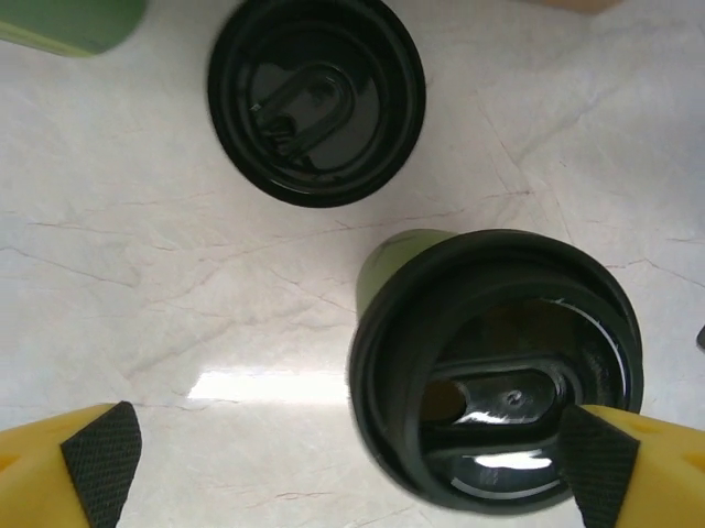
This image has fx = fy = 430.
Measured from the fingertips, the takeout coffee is 1.8 in away.
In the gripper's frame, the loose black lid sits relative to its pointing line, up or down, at 2.2 in up.
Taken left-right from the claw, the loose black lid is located 0.5 in to the left.
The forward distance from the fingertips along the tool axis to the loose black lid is 5.3 in.
